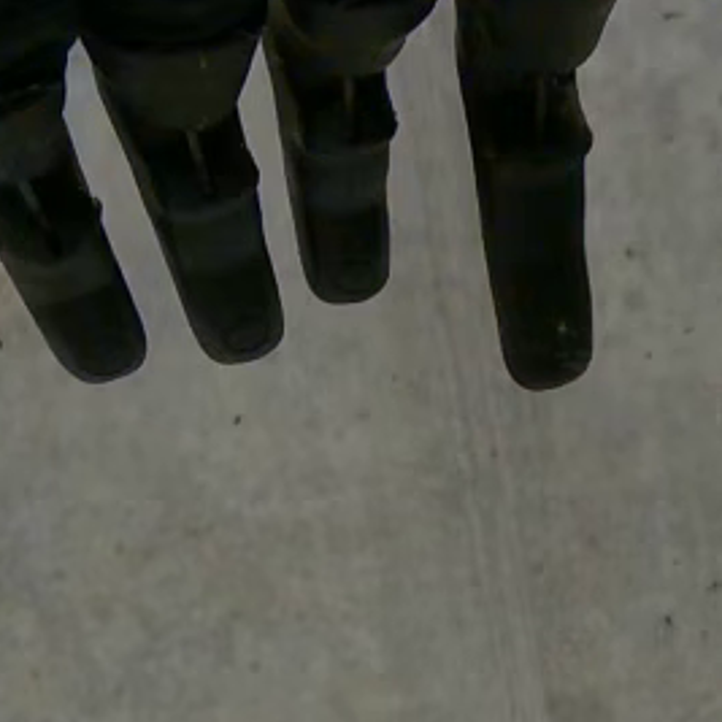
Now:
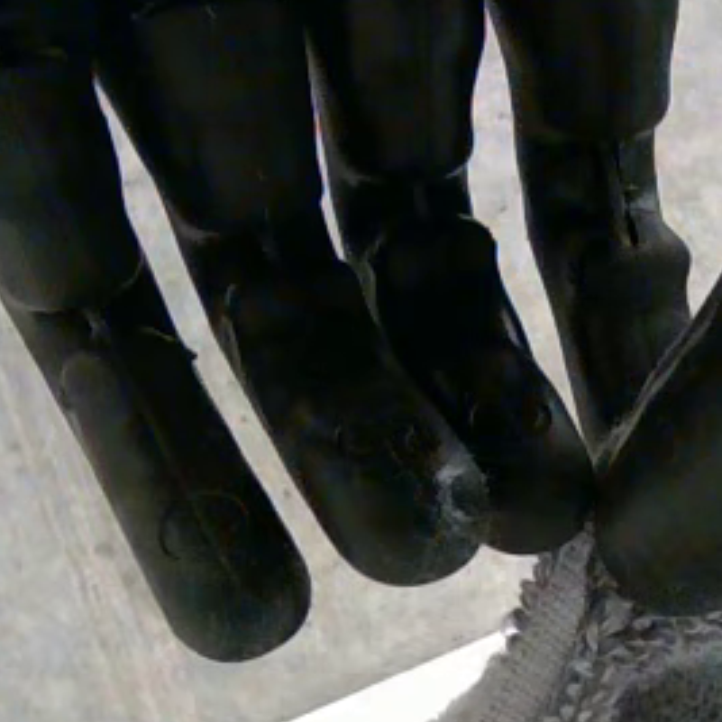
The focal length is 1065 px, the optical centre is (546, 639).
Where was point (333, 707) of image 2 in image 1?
out of view
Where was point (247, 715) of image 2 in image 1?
out of view
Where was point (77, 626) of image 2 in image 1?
out of view
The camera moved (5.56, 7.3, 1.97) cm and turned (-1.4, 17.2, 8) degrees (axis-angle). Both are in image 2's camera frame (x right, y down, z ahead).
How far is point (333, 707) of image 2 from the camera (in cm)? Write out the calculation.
Match in image 1: out of view, so can't triangulate
Depth ≈ 68.7 cm
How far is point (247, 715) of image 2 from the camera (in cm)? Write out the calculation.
Match in image 1: out of view, so can't triangulate
Depth ≈ 66.3 cm
